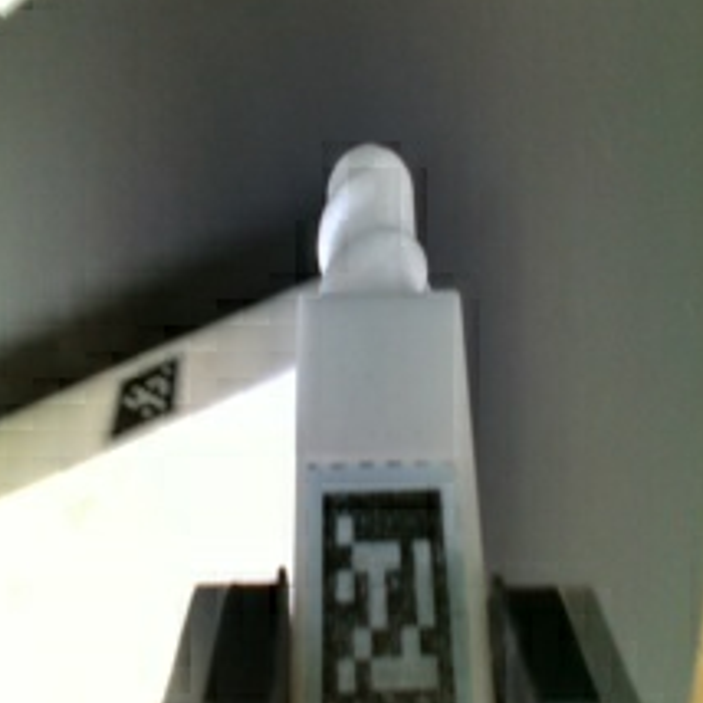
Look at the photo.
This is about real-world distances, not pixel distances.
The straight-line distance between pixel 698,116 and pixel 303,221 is 157 millimeters.
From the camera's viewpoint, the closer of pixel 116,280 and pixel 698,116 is pixel 116,280.
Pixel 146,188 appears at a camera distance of 169 millimeters.
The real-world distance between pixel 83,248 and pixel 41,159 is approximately 19 millimeters.
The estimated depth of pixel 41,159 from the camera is 160 millimeters.
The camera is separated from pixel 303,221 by 183 millimeters.
